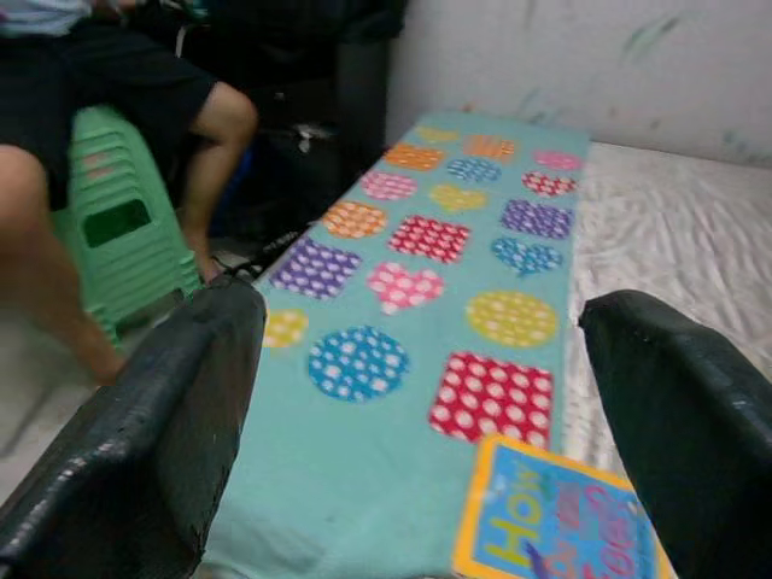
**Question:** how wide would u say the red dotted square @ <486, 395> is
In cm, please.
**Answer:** 13.2 cm

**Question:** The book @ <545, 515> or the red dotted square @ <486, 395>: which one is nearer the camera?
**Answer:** the book

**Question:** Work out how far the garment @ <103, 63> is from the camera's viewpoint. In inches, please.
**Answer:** 37.7 in

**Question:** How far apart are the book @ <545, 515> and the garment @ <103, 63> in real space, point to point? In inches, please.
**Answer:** 42.4 in

